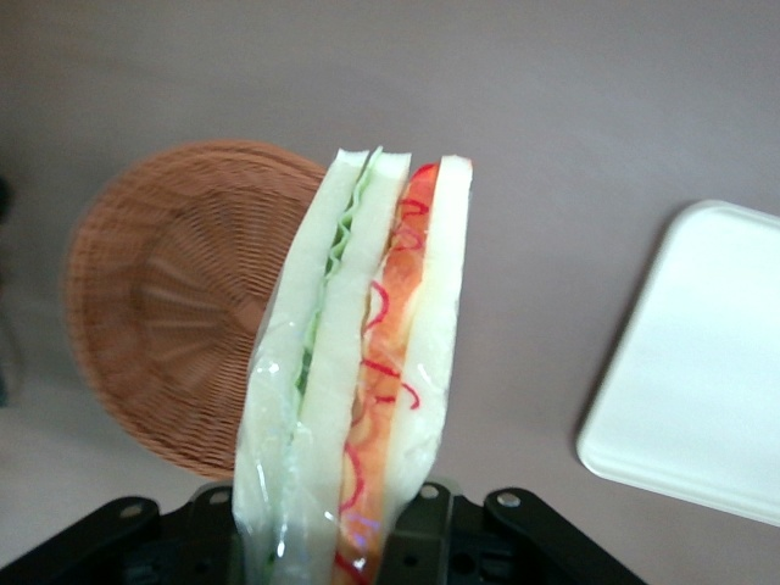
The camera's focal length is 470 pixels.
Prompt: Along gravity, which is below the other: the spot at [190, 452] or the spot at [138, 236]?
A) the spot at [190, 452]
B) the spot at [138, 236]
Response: B)

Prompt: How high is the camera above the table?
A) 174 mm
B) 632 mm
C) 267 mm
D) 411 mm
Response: D)

